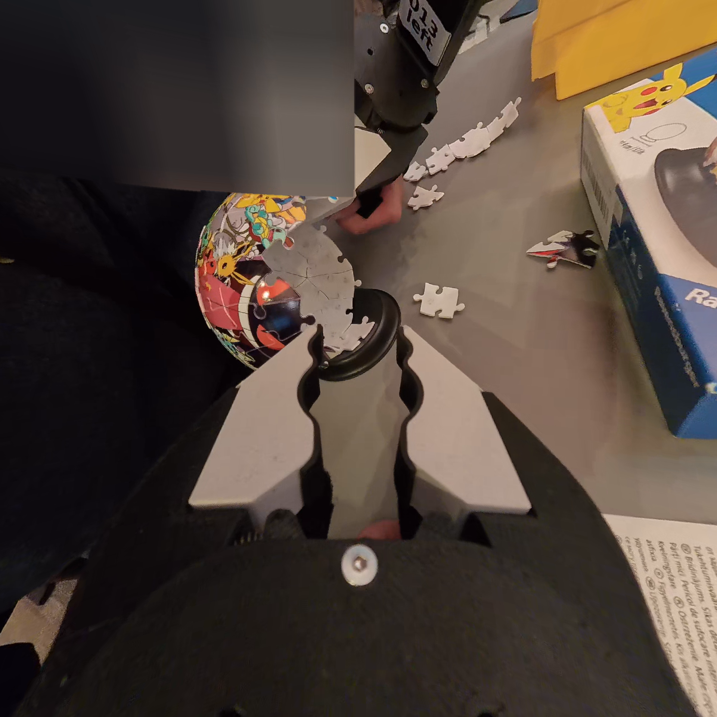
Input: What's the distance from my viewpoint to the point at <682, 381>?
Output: 0.107 metres
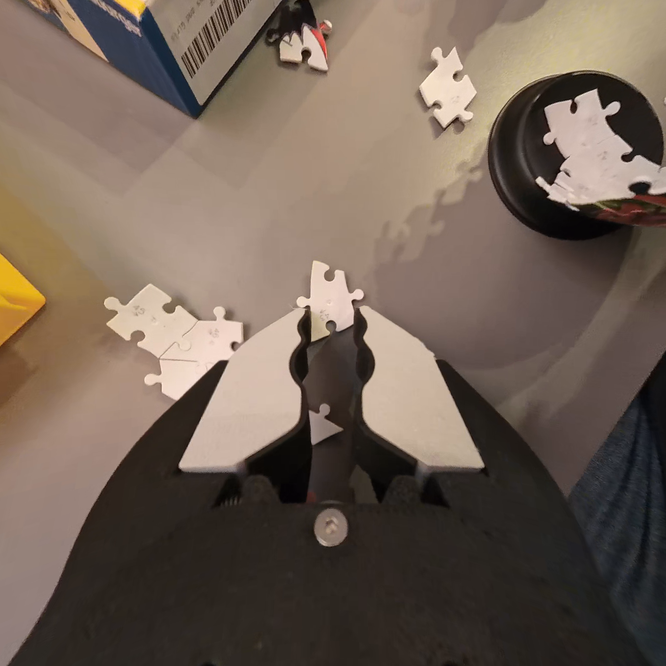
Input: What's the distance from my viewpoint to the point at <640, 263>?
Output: 0.152 metres
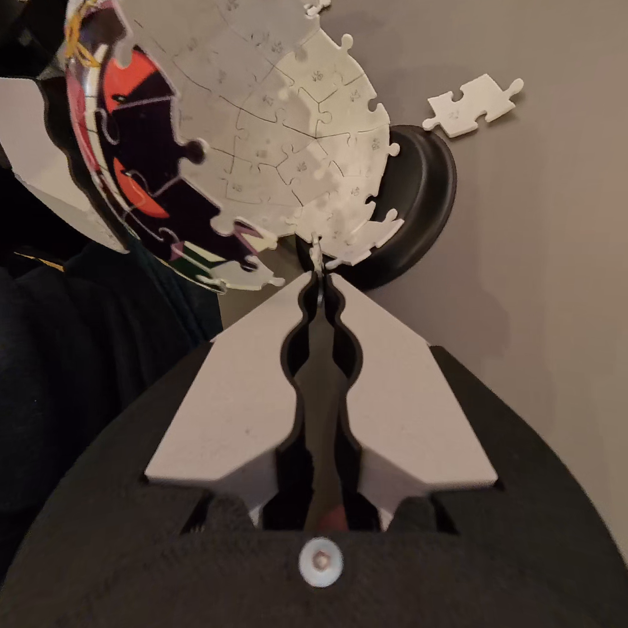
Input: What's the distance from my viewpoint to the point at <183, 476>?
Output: 0.065 metres
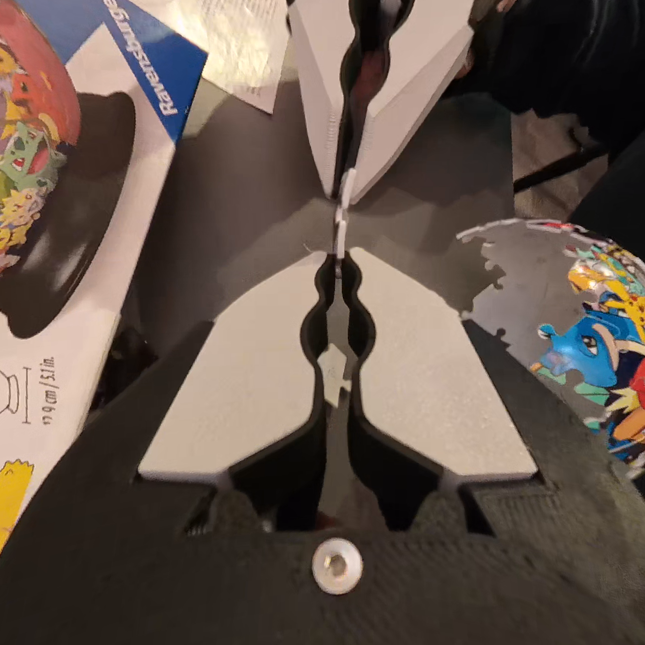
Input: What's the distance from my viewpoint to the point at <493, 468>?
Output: 0.065 metres
